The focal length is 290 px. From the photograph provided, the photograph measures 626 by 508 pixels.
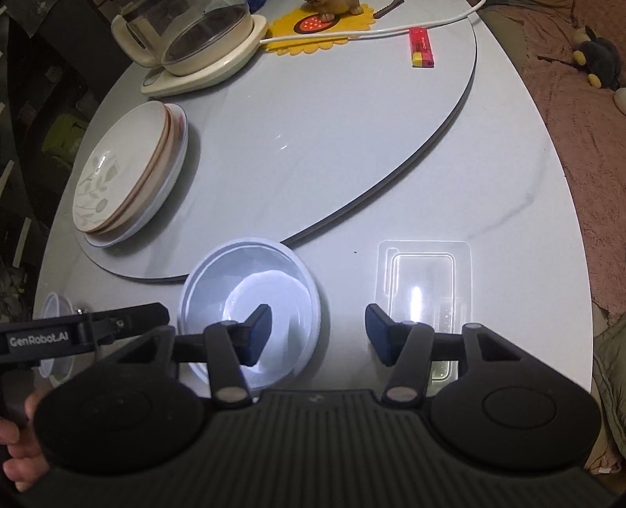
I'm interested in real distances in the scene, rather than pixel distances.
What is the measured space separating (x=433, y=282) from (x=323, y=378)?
115 mm

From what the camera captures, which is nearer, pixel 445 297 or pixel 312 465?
pixel 312 465

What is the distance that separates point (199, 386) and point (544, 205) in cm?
35.0

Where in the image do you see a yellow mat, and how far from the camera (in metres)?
[313,27], 0.347 metres

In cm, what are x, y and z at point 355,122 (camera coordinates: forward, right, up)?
(26.2, 3.6, 11.4)

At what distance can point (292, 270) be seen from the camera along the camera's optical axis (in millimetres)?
226

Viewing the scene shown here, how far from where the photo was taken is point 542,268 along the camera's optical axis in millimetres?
189

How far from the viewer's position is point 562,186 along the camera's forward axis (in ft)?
0.670

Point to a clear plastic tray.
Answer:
[424, 296]

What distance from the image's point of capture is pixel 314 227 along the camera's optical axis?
240 millimetres

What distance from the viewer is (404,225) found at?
0.235 metres

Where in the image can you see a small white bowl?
[247, 309]

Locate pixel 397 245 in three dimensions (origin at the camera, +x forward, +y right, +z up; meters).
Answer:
(0.231, 0.065, -0.004)

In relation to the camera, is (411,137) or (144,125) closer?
(411,137)

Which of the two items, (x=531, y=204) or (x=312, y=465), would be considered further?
(x=531, y=204)

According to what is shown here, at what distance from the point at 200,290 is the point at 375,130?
0.693 feet

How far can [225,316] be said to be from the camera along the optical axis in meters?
0.247

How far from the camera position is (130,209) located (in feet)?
0.809

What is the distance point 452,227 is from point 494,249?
0.041m

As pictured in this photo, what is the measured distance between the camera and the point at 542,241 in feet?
0.644

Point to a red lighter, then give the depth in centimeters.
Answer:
(421, 53), 26.6 centimeters
